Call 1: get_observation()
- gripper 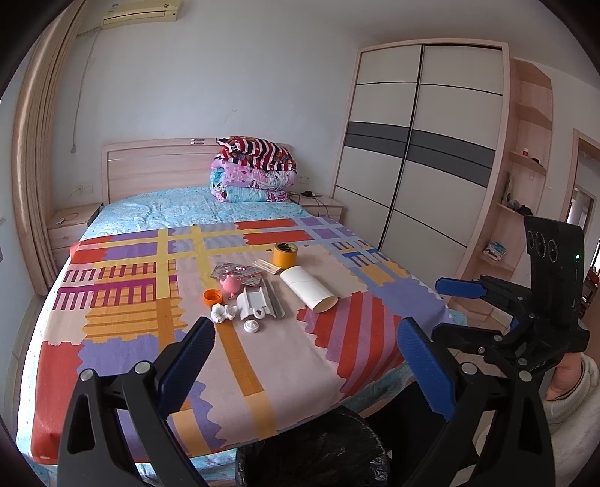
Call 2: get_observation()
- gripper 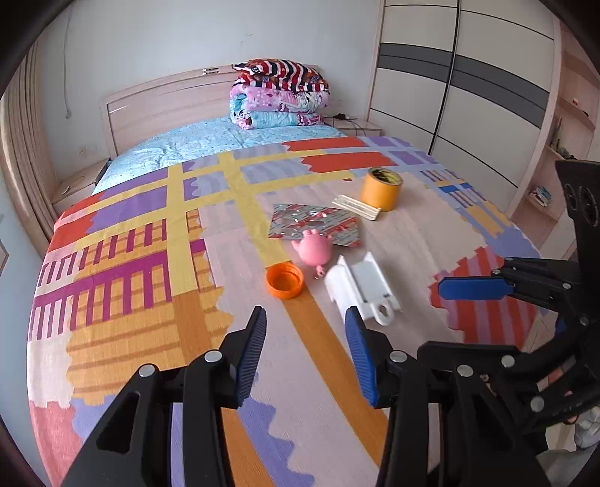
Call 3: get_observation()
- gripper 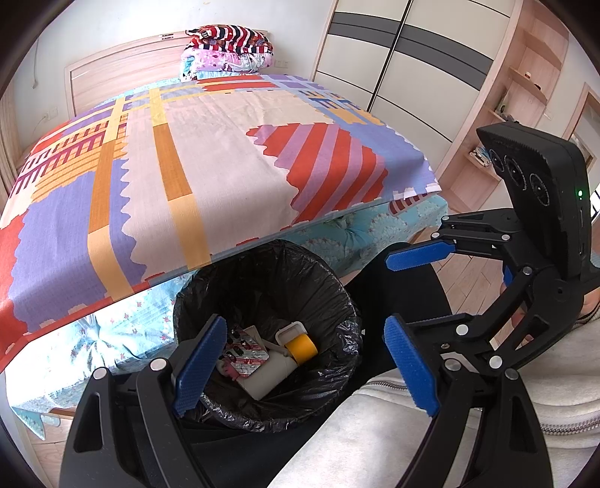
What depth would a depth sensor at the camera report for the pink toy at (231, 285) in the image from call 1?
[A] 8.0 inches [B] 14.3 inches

[B]

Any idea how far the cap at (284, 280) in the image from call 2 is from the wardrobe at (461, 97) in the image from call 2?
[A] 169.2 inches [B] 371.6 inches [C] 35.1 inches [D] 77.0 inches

[D]

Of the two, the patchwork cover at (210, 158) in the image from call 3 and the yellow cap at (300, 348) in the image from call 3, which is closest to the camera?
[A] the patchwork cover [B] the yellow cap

[A]

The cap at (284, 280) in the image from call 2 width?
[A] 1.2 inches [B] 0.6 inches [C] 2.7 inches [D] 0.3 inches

[A]

